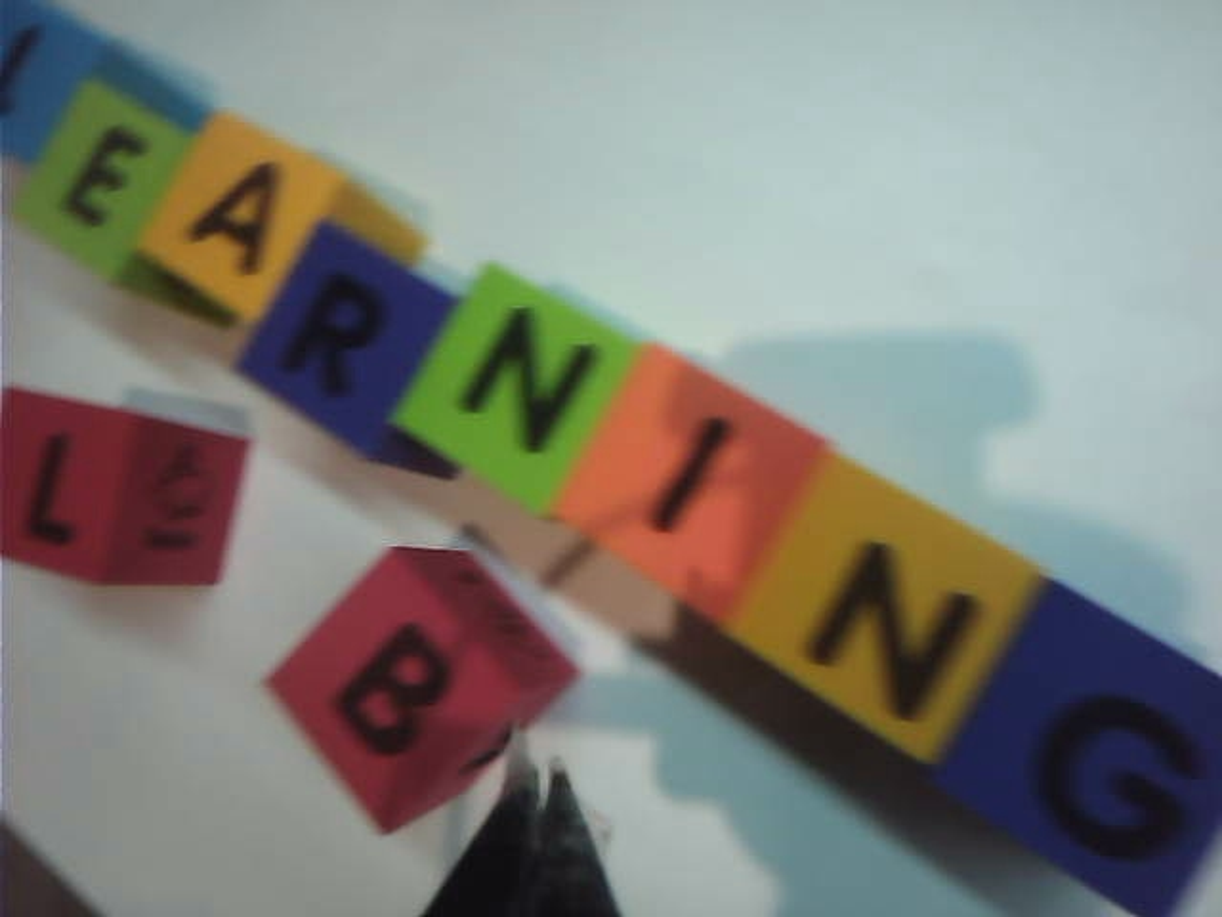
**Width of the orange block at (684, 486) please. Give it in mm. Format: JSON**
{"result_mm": 50}

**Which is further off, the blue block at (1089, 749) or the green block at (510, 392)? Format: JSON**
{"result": "green block"}

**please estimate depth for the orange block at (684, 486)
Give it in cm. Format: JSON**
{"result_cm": 20.7}

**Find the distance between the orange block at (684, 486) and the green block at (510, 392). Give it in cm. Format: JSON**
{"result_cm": 5.1}

